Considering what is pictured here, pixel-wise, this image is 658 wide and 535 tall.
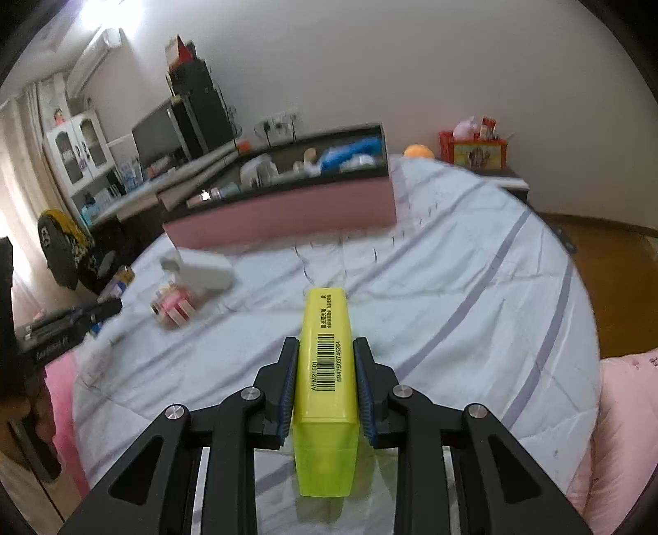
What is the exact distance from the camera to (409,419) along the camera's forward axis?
0.064m

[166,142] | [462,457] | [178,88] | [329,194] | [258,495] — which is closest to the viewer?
[462,457]

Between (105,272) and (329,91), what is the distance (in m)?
1.836

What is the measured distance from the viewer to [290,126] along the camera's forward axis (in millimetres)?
1224

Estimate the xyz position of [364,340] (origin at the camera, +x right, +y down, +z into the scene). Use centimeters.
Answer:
(1.8, 2.7, 11.2)

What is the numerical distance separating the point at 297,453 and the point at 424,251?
0.524 ft

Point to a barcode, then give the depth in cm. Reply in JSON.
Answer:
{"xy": [325, 371], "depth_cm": 9.8}

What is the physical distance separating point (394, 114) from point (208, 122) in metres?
0.982

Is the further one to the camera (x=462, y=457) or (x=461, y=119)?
(x=461, y=119)

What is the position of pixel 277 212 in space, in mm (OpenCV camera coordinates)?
(-45, -68, 241)

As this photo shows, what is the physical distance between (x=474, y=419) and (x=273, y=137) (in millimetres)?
1549

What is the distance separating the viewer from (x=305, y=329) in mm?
117

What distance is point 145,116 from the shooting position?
1246mm

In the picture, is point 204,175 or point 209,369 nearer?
point 209,369

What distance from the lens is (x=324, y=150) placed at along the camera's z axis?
15.46 inches

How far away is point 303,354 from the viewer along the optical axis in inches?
4.16

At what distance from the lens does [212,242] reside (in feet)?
0.928

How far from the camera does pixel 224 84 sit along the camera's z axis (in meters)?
1.080
